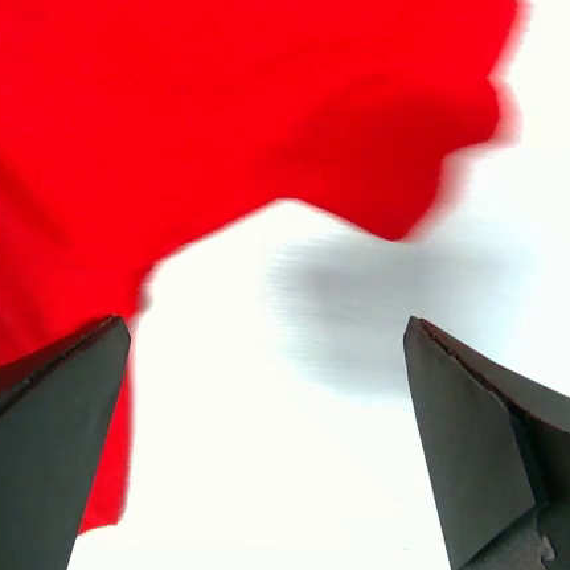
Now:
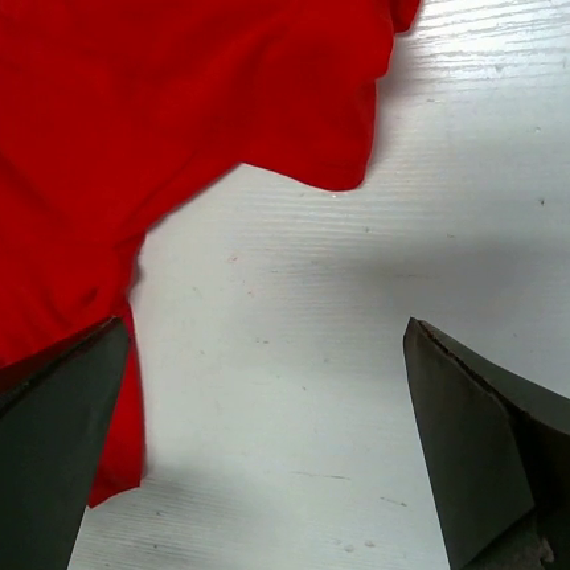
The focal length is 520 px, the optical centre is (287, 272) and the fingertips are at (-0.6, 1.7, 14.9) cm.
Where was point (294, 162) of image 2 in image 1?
[350, 205]
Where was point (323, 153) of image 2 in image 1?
[386, 201]
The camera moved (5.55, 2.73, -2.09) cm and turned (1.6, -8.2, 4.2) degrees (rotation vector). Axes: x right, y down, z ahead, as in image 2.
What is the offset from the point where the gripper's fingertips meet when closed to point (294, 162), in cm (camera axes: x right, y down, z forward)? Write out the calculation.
In image 1: (350, 205)
Lens distortion: small
Corrected for the turn = (350, 205) rotated by (-1.6, 8.2, -4.2) degrees = (422, 211)
Disparity in x = 422 - 294 = 128 px
Pixels from centre = 422 - 287 = 135 px
Depth = (focal length · move right - pixels from centre · move ahead) / disparity = (520 · 5.55 - 135 · (-2.09)) / 128 = (2886 - (-282.15)) / 128 = 3168.15 / 128 = 24.8 cm
Right of the camera = (x - centre x) · depth / focal length = (294 - 287) · 24.8 / 520 = 0.3 cm
Down from the camera = (y - centre y) · depth / focal length = (162 - 272) · 24.8 / 520 = -5.2 cm
From the fingertips = (right, down, depth) - fingertips = (0.3, -5.2, 24.8) - (-0.6, 1.7, 14.9) = (0.9, -6.9, 9.9) cm
If I closed now, would that point be between the fingertips? no
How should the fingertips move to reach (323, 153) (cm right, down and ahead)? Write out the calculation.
In image 1: (386, 201)
Lens distortion: small
Corrected for the turn = (386, 201) rotated by (-1.6, 8.2, -4.2) degrees = (460, 203)
Disparity in x = 460 - 323 = 137 px
Pixels from centre = 460 - 287 = 173 px
Depth = (focal length · move right - pixels from centre · move ahead) / disparity = (520 · 5.55 - 173 · (-2.09)) / 137 = (2886 - (-361.57)) / 137 = 3247.57 / 137 = 23.7 cm
Right of the camera = (x - centre x) · depth / focal length = (323 - 287) · 23.7 / 520 = 1.6 cm
Down from the camera = (y - centre y) · depth / focal length = (153 - 272) · 23.7 / 520 = -5.4 cm
From the fingertips = (right, down, depth) - fingertips = (1.6, -5.4, 23.7) - (-0.6, 1.7, 14.9) = (2.2, -7.1, 8.8) cm
If I closed now, would that point be between the fingertips? no
